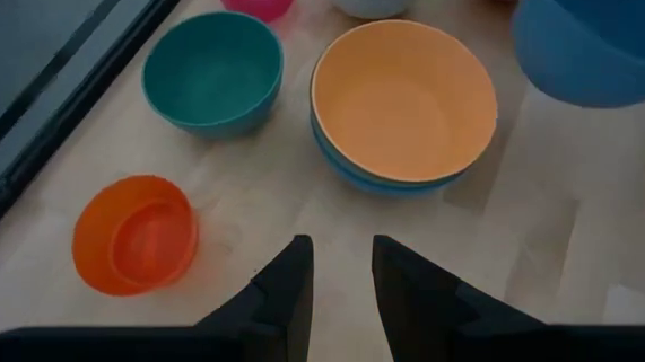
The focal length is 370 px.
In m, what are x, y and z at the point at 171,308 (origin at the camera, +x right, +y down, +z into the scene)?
(-0.149, 0.126, 0.352)

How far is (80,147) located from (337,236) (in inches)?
12.61

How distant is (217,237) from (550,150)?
14.79 inches

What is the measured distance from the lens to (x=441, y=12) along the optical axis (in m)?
0.490

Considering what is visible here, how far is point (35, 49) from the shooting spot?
4.641 ft

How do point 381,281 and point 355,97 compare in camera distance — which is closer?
point 381,281

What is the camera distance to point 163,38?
1.281 feet

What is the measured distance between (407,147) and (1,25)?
6.144 feet

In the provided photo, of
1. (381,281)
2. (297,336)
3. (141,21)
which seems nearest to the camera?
(297,336)

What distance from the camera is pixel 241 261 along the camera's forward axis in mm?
369

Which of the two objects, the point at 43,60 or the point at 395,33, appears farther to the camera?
the point at 43,60

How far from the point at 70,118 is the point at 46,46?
4.424ft

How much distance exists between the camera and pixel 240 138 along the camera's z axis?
1.388 feet

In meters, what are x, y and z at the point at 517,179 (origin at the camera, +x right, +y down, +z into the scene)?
(0.210, -0.001, 0.397)

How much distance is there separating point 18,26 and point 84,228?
1.655m

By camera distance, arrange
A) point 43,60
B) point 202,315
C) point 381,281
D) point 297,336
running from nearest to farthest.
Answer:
point 297,336 < point 381,281 < point 202,315 < point 43,60

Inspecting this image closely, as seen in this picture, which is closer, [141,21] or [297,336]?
[297,336]

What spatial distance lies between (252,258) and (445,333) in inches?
12.80

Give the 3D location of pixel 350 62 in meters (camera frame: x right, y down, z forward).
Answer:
(0.028, -0.118, 0.367)

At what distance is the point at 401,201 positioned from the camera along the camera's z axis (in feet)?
1.278

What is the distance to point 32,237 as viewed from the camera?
1.253 feet

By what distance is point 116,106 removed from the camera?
1.460ft

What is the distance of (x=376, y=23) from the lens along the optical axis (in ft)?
1.147
